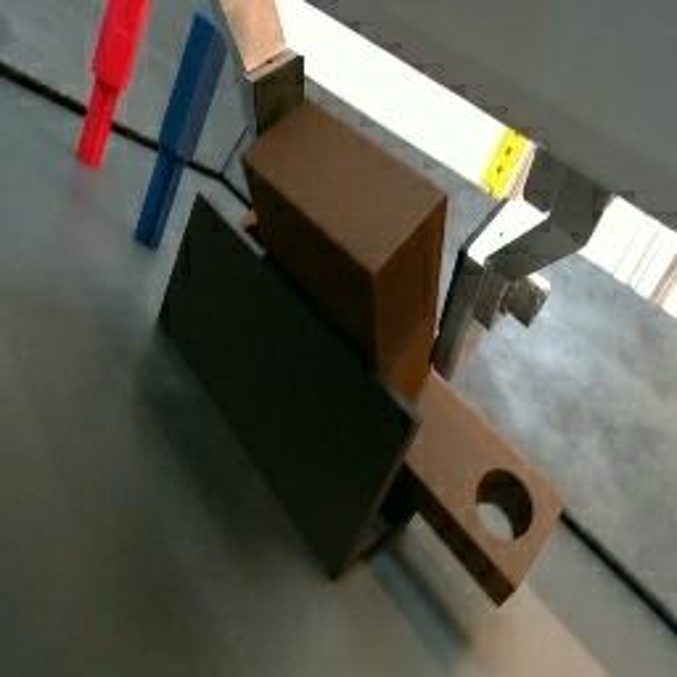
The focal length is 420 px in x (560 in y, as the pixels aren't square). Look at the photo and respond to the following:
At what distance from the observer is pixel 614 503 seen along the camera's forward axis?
297 millimetres

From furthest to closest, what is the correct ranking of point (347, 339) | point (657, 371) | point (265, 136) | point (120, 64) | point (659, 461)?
point (657, 371)
point (659, 461)
point (120, 64)
point (265, 136)
point (347, 339)

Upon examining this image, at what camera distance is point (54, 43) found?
35.6 cm

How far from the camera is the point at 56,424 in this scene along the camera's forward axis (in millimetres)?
116

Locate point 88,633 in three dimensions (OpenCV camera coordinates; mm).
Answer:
(-49, 45, 83)

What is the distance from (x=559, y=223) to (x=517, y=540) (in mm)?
79

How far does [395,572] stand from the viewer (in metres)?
0.152

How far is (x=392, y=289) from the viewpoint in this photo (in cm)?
11.4

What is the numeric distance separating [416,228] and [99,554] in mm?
99

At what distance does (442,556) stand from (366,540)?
0.175ft

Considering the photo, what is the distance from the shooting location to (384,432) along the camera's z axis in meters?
0.124

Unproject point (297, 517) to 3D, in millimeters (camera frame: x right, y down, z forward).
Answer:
(-11, 45, 141)

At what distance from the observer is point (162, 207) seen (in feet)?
0.785

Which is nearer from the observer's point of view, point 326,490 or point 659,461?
point 326,490

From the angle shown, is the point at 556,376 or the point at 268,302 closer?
the point at 268,302

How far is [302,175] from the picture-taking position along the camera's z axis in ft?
0.413

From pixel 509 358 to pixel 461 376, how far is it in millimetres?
45

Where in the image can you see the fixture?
(278, 398)
